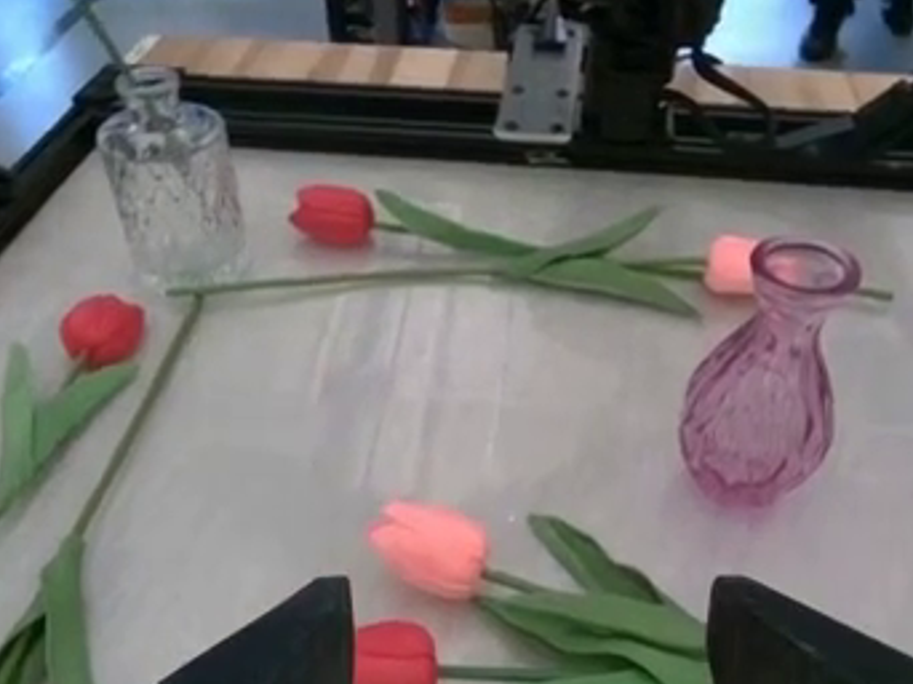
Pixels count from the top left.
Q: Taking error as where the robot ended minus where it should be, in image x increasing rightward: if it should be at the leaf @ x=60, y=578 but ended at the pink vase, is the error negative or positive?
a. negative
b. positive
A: b
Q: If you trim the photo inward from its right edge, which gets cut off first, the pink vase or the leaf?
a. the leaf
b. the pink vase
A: b
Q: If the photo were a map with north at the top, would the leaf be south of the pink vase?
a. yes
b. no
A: a
